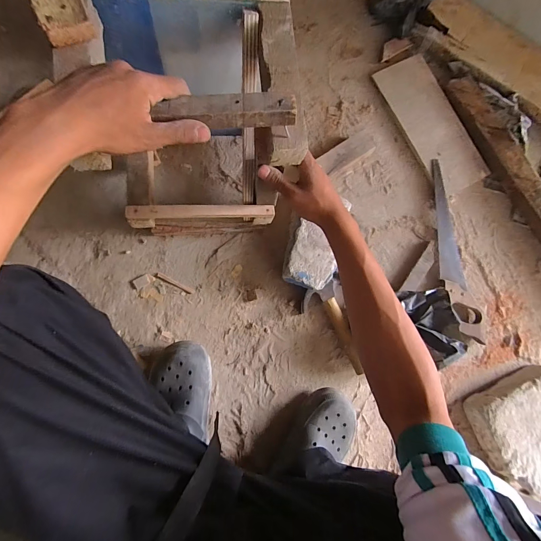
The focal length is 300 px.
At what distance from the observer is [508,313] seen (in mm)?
698

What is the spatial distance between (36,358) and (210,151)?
561mm

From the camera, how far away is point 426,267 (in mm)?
671

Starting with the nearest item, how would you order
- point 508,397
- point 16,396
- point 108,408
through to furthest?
point 16,396, point 108,408, point 508,397

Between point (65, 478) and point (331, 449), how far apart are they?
1.454 feet

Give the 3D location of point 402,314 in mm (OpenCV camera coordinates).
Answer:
(158, 52, 357)

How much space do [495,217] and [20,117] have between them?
2.890 feet

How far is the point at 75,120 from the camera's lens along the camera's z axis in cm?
24.4

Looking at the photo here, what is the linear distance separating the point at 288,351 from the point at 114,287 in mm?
390

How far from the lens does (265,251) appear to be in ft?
2.166

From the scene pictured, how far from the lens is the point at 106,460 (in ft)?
0.964

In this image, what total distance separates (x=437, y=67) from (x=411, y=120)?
0.170 m

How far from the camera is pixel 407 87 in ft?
2.401

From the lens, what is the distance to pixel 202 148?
0.687 metres

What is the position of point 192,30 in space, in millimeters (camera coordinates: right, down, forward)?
(-106, -324, 403)

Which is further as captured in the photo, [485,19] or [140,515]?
[485,19]

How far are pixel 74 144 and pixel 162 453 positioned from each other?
0.319 meters

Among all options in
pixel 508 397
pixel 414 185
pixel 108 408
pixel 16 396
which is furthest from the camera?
pixel 414 185

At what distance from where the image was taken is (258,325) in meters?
0.642

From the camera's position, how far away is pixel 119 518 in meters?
0.299

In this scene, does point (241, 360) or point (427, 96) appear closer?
point (241, 360)

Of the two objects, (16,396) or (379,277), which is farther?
(379,277)

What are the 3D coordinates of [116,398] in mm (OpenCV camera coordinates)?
(-155, 129, 301)
